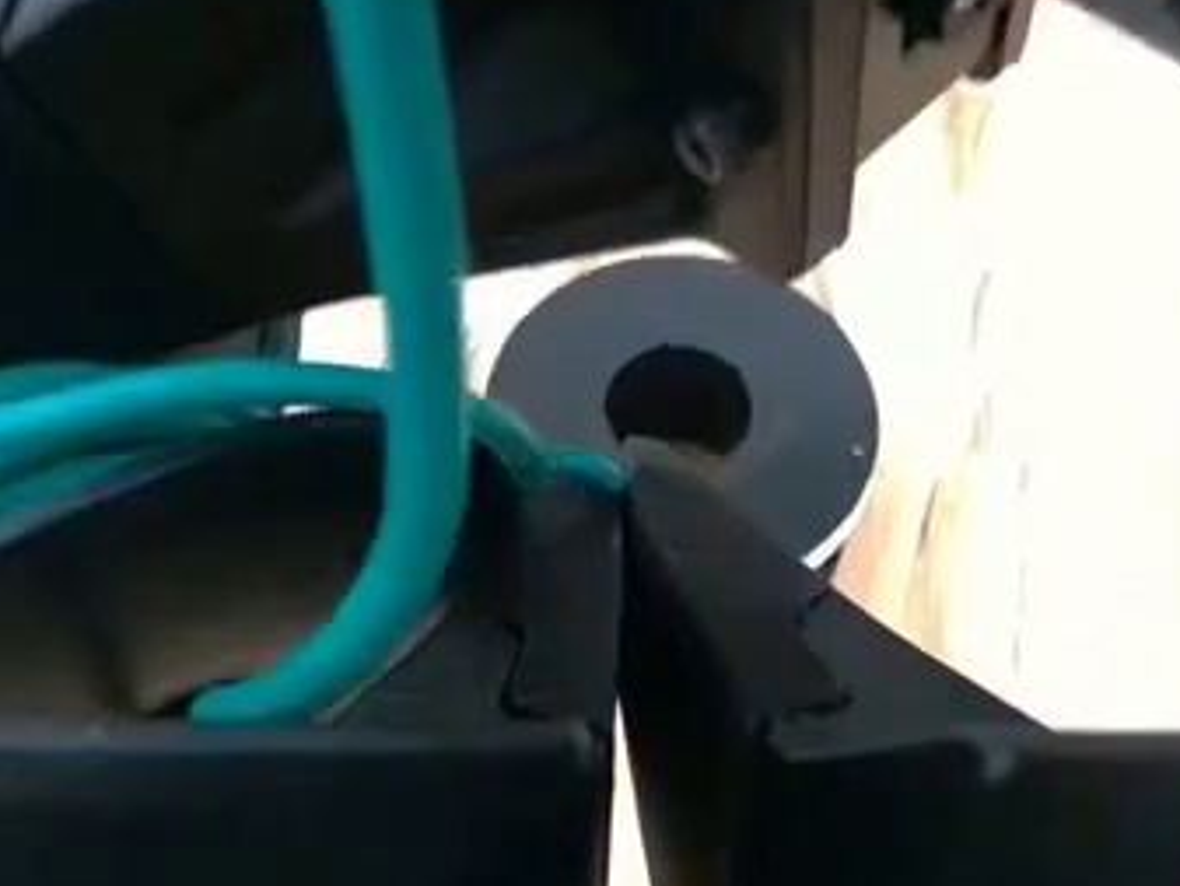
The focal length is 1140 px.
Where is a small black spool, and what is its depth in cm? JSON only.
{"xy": [677, 351], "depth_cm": 20.3}
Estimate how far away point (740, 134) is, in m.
0.07
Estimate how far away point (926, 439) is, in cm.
22.5
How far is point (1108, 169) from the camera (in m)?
0.26
